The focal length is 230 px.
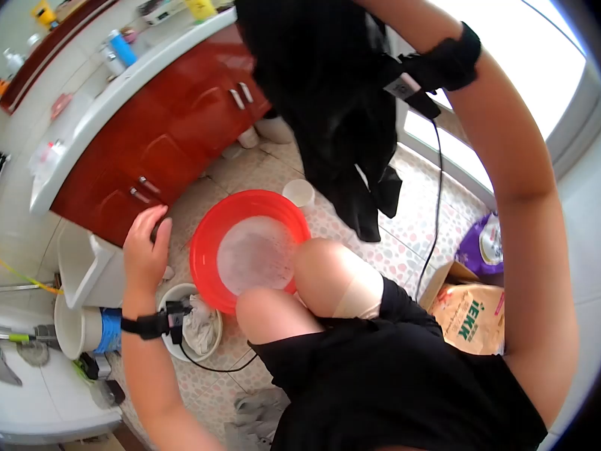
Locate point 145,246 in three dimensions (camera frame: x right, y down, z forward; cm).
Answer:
(-22.1, 3.1, 27.6)

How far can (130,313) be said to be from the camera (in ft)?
0.798

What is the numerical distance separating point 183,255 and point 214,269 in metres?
0.305

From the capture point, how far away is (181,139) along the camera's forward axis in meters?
0.698

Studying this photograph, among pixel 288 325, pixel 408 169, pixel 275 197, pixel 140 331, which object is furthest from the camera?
pixel 408 169

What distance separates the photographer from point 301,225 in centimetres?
83.6

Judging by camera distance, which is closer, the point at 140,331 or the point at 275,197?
the point at 140,331

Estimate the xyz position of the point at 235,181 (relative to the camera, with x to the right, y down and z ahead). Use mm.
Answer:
(-342, -233, 1175)

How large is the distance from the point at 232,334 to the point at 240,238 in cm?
42.0

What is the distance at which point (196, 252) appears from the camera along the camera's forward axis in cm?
86.9

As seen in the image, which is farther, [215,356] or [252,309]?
[215,356]

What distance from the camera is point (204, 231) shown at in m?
0.896

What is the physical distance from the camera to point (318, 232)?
1.002 metres

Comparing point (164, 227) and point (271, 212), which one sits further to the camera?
point (271, 212)

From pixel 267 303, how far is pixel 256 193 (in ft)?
1.558

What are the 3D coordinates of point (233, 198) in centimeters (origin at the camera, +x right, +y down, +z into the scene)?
(-25.8, -10.4, 85.8)

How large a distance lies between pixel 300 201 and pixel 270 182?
0.264 meters

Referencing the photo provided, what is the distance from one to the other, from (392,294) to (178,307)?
421 millimetres

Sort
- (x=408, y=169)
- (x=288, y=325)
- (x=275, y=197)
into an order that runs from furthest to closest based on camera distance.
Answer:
(x=408, y=169) → (x=275, y=197) → (x=288, y=325)

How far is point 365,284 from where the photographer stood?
46.7cm

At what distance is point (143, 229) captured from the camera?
0.283 meters

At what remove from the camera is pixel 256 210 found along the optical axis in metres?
0.860

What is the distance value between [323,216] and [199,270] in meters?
0.572
